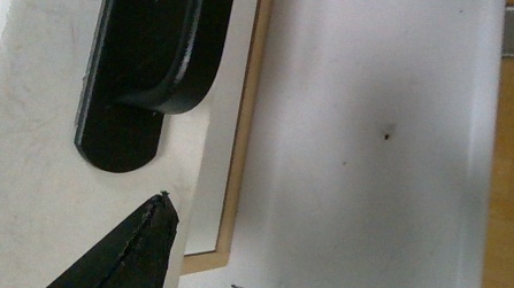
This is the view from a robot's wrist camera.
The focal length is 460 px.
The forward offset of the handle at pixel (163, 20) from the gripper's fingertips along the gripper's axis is six centimetres.
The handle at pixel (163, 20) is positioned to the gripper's left.
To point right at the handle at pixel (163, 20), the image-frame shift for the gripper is up.
